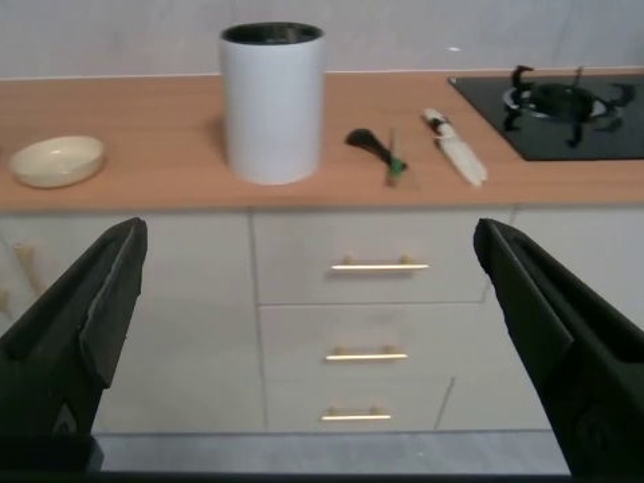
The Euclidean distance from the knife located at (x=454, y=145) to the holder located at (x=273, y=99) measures 31.3 cm.
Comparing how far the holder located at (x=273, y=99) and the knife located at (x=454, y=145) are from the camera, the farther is the knife.
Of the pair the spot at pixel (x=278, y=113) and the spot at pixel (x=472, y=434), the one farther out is the spot at pixel (x=472, y=434).
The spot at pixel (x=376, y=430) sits 101.8 cm from the camera.
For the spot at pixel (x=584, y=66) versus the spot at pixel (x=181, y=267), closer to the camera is the spot at pixel (x=181, y=267).
